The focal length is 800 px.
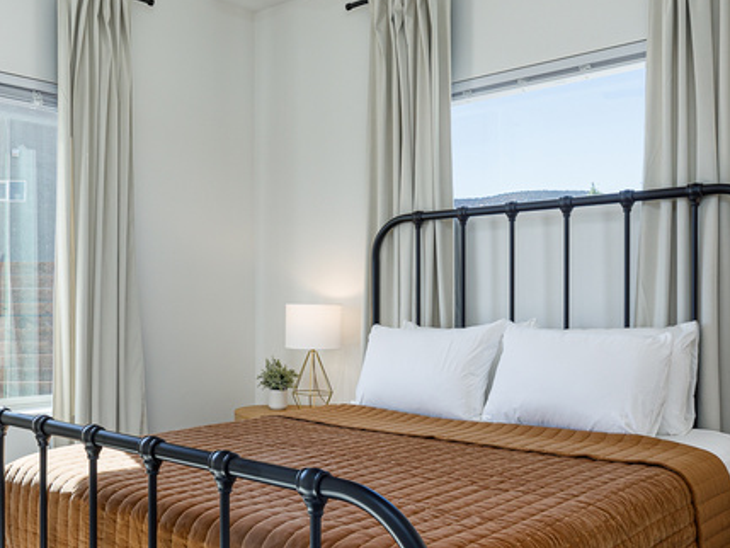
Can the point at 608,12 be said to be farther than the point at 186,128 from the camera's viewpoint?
No

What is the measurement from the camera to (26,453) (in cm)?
337

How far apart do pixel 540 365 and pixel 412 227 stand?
105 cm

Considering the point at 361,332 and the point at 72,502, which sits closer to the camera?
the point at 72,502

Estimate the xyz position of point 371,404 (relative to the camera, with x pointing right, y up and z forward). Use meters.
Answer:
(0.01, -0.57, 3.53)

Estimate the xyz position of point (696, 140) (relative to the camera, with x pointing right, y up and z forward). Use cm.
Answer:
(119, 50, 331)

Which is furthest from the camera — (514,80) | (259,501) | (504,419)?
(514,80)

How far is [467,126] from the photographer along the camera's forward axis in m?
4.00

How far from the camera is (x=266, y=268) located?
4.69 meters

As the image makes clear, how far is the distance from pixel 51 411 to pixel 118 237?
892 millimetres

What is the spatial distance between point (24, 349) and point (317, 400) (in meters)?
1.61

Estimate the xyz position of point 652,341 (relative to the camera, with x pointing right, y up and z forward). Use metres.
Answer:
(0.98, -0.24, 3.09)

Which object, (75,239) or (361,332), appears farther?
(361,332)

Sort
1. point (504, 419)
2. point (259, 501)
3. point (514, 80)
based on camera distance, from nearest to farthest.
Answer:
point (259, 501)
point (504, 419)
point (514, 80)

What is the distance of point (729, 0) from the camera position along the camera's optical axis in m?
3.24

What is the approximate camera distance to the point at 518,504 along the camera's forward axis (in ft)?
6.48

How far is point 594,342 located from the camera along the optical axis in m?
3.16

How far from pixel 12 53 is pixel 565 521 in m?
2.99

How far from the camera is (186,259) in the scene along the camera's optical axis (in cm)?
427

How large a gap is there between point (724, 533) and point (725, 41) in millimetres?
1742

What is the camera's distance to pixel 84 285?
356 centimetres

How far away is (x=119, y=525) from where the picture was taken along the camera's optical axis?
1847 millimetres

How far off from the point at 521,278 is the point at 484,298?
0.19 meters
